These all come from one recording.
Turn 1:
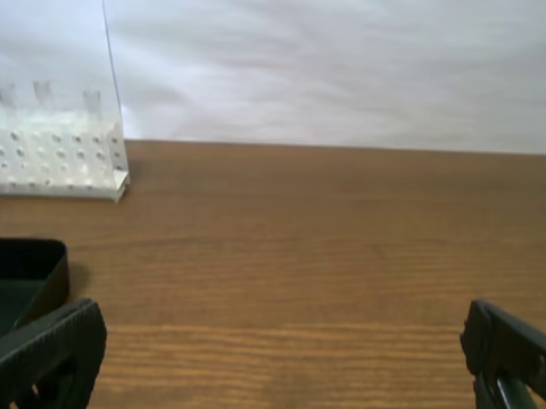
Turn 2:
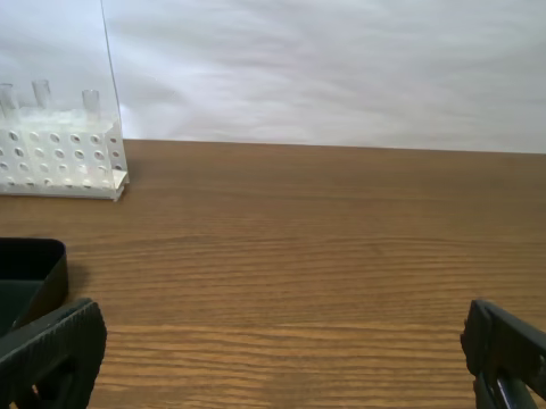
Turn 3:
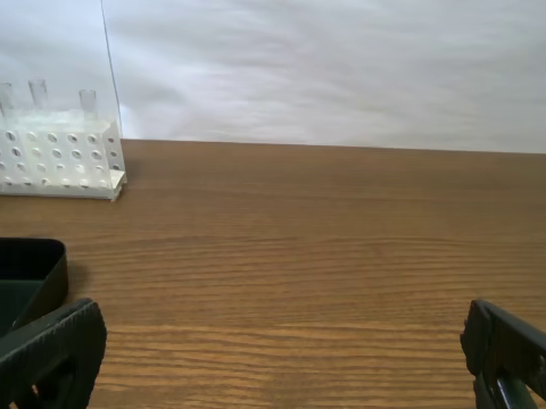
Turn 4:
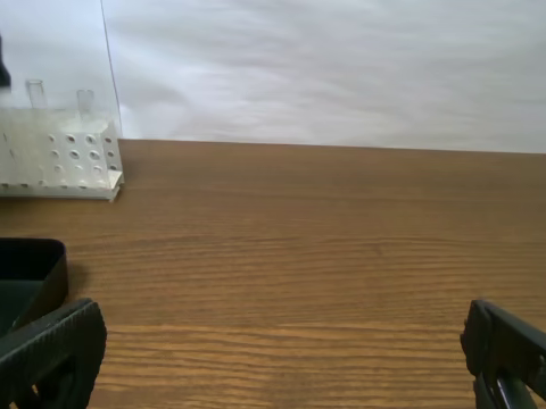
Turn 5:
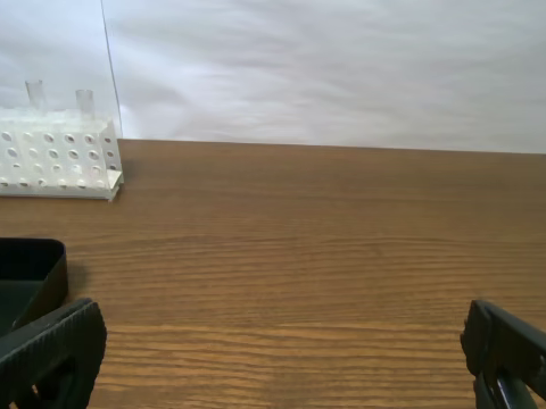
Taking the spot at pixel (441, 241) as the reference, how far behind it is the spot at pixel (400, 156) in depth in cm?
20.2 centimetres.
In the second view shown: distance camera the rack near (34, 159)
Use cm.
43.4 centimetres.
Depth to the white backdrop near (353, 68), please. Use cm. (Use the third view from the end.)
57.3 centimetres.
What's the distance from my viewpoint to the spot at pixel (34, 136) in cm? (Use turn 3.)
41.8 centimetres.
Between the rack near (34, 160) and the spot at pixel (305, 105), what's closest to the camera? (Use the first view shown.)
The rack near (34, 160).
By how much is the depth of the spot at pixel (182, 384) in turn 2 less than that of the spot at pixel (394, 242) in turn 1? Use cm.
15.8 centimetres.
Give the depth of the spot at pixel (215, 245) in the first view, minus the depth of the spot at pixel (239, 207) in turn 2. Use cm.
-6.4 centimetres.
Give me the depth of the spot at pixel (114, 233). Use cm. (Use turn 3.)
40.5 centimetres.
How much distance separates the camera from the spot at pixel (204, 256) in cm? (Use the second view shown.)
38.2 centimetres.
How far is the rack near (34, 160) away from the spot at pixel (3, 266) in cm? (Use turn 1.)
15.6 centimetres.
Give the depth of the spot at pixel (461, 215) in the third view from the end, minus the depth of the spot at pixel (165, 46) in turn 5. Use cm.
-7.2 centimetres.
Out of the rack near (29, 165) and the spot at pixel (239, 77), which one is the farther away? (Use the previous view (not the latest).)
The spot at pixel (239, 77).
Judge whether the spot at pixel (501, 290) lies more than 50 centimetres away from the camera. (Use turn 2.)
No.
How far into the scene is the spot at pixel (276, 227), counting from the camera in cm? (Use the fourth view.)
43.0 centimetres.
